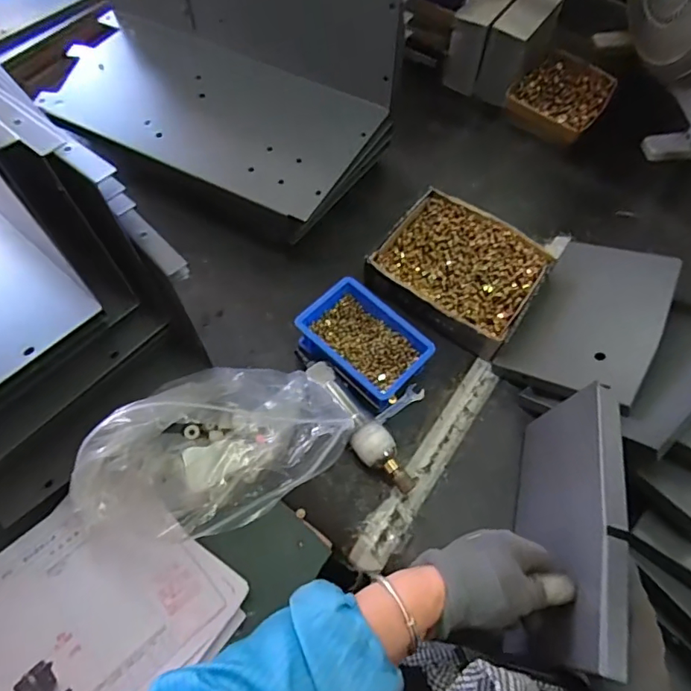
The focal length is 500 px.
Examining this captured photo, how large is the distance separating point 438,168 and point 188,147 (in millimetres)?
401

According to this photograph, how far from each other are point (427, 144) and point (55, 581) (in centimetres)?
81.6

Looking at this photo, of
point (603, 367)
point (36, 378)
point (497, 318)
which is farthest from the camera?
point (497, 318)

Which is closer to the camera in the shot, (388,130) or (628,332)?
(628,332)

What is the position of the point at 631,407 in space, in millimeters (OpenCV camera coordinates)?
(316, 69, 545)

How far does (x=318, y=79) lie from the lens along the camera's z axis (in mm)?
815

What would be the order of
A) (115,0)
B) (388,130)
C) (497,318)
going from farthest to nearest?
1. (115,0)
2. (388,130)
3. (497,318)

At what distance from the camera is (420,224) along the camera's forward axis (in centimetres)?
71.9

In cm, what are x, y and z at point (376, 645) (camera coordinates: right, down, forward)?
(2.1, 19.9, 32.6)

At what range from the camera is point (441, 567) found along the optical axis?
0.383 metres

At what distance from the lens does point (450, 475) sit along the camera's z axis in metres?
0.574

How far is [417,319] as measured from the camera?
0.667 meters

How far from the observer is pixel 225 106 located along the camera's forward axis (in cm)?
77.2

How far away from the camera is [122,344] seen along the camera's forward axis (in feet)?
1.645

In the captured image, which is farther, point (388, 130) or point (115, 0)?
point (115, 0)

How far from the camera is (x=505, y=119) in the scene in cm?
90.8

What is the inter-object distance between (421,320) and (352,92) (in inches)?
15.26

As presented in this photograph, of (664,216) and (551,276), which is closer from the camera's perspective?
(551,276)

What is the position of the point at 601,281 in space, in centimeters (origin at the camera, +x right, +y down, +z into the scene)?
(34.3, -8.5, 67.0)

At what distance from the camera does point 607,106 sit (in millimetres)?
906

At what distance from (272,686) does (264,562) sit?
222mm

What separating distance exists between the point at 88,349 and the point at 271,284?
0.912 ft

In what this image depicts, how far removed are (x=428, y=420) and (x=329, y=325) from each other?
6.79 inches
